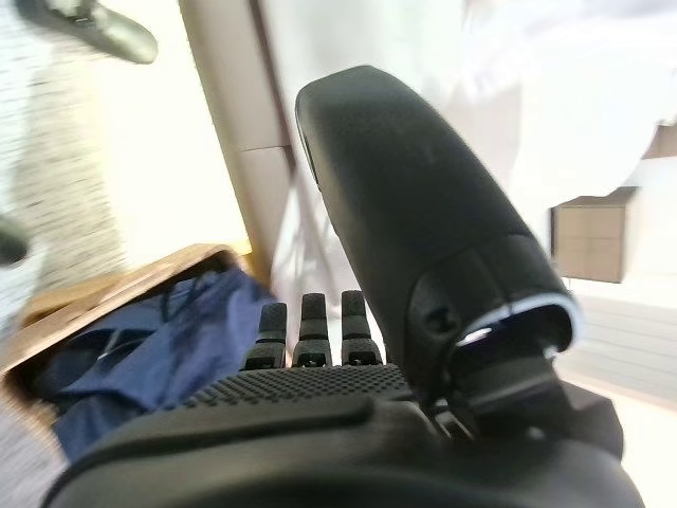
Less than 10 centimeters between the lens and the spot at (322, 145)? Return a boolean.
Answer: true
Less than 10 centimeters between the lens and the spot at (353, 168)? Return a boolean.
Answer: true
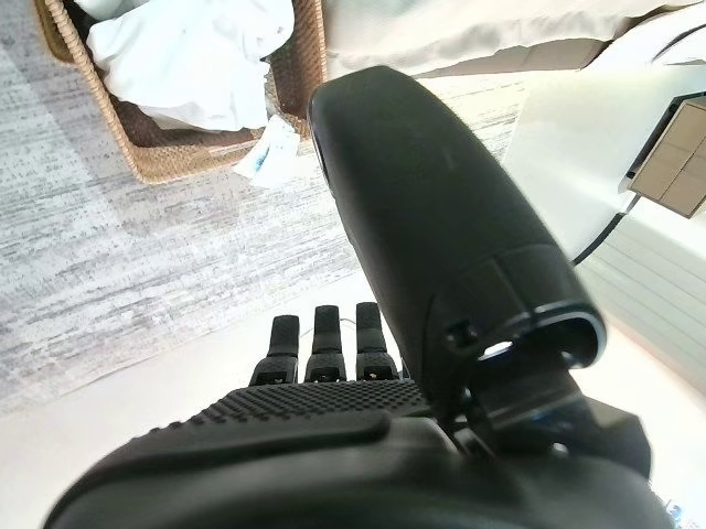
Less than 20 centimeters between the lens and the spot at (232, 39)? Return a boolean.
Answer: false
Less than 16 centimeters between the lens and the spot at (96, 39)? Return a boolean.
Answer: false
